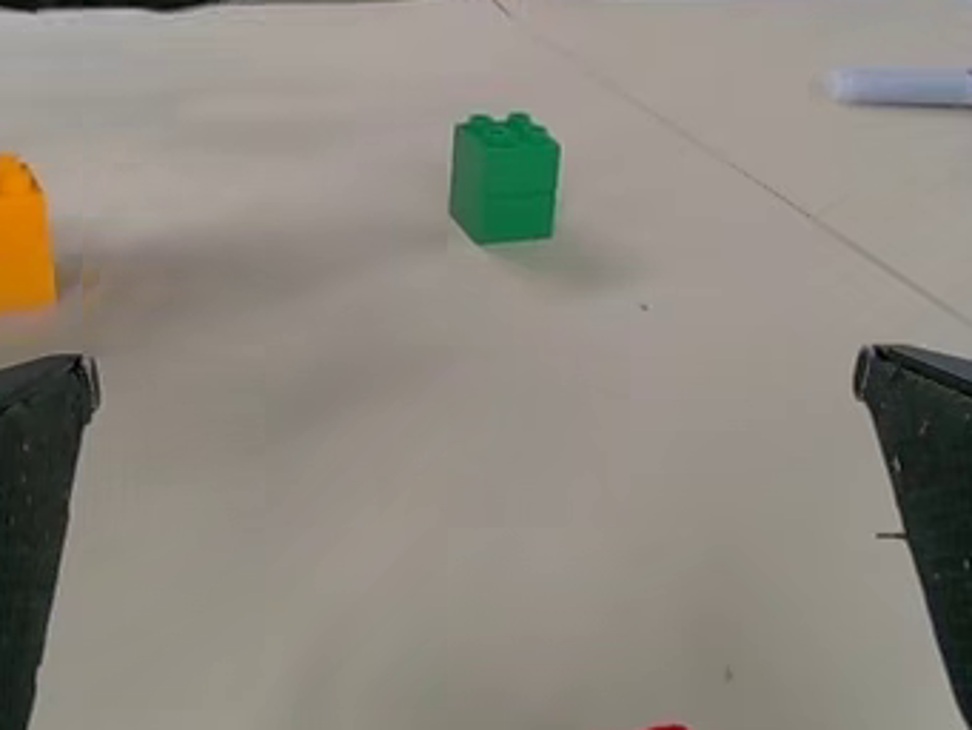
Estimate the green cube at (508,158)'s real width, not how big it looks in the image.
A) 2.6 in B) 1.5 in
B)
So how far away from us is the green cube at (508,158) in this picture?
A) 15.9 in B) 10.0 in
A)
